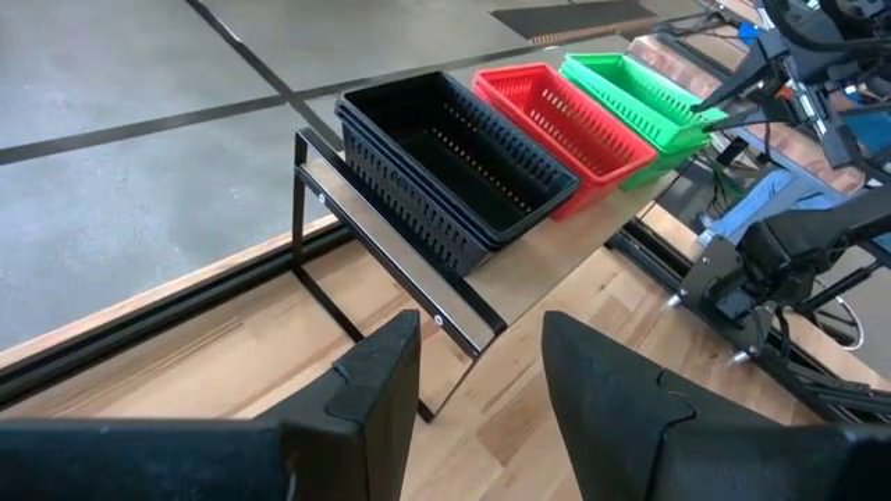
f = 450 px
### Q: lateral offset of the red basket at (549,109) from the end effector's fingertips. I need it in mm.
right 93 millimeters

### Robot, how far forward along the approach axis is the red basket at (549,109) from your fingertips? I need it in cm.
39 centimeters

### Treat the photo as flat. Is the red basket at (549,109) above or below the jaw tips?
above

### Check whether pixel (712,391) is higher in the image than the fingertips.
no

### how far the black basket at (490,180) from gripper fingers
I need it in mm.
277 millimeters

